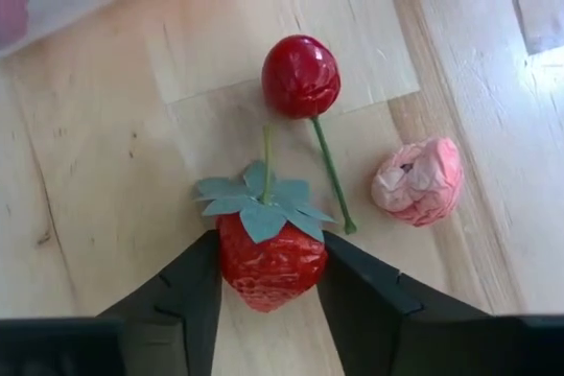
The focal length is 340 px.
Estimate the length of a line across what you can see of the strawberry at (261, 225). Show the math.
Real span ~ 4.4 cm
Edges: (227, 178), (308, 288)
Apparent span = sqrt((308 - 227)**2 + (288 - 178)**2) = 137 px
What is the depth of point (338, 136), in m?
0.118
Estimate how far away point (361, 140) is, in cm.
11.8
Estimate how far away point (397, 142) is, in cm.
11.9
